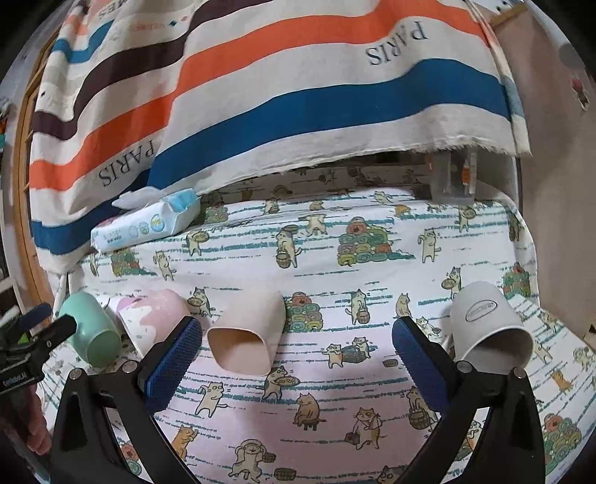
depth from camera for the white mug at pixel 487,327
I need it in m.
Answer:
About 0.135m
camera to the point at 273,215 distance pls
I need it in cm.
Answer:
About 34.1cm
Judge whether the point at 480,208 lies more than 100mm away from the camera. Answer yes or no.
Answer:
Yes
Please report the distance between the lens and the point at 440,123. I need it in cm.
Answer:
About 19.9cm
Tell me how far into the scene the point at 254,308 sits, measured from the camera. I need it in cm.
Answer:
About 25.4cm
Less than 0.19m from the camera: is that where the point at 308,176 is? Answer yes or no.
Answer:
No
